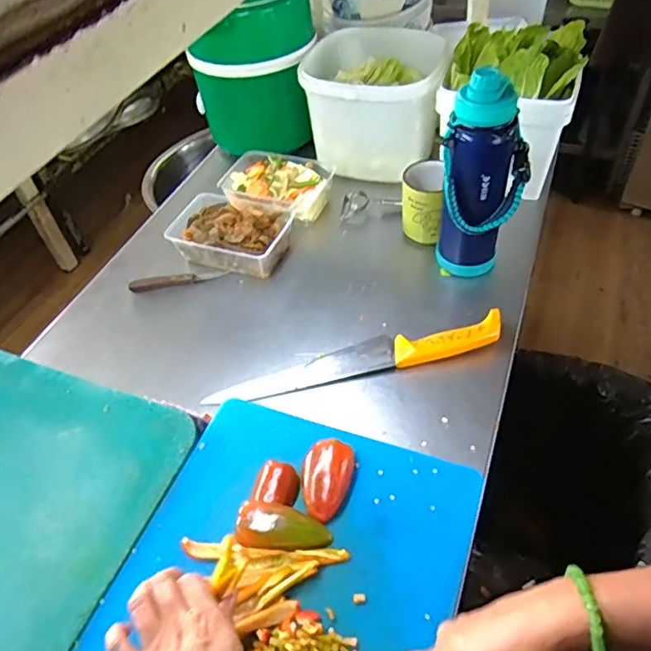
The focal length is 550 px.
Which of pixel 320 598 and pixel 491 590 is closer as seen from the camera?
pixel 320 598

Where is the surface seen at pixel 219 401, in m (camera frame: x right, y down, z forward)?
(-0.128, 0.091, 0.668)

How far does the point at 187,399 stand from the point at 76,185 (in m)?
1.681

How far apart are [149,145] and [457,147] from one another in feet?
6.256

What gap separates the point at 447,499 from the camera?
54.2 cm

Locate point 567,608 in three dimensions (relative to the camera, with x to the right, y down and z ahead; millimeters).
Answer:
(160, 186, 366)

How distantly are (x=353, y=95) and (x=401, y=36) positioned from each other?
0.191 metres

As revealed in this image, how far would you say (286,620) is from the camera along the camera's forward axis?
48.1 cm

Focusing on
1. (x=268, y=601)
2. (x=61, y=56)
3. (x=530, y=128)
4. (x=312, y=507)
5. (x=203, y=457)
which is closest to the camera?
(x=61, y=56)

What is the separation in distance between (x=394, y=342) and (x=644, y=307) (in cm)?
138.1

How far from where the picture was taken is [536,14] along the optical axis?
111.0 cm

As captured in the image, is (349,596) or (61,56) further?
(349,596)

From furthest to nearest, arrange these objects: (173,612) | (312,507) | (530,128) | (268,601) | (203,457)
1. (530,128)
2. (203,457)
3. (312,507)
4. (268,601)
5. (173,612)

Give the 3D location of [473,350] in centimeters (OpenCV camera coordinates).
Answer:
(17.7, 3.0, 66.2)

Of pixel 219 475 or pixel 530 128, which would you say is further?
pixel 530 128

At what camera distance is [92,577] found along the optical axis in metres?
0.523

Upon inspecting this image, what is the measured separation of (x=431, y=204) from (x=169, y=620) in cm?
57.9

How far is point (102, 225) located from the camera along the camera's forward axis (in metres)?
2.213

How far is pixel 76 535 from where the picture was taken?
554mm

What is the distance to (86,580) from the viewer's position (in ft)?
1.710

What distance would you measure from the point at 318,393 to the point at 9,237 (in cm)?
172.6

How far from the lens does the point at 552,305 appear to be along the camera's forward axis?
171.1cm

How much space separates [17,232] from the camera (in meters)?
1.956
